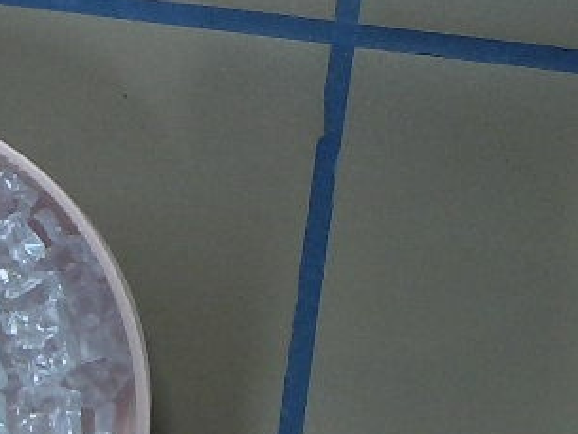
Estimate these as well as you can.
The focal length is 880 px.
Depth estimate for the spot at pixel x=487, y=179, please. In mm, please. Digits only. 365
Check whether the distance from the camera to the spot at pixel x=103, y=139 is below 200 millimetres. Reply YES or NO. NO.
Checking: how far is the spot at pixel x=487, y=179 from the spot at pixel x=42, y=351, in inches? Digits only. 7.4
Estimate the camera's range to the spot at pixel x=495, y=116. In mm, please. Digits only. 364
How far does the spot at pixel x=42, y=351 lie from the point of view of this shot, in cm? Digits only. 32.1
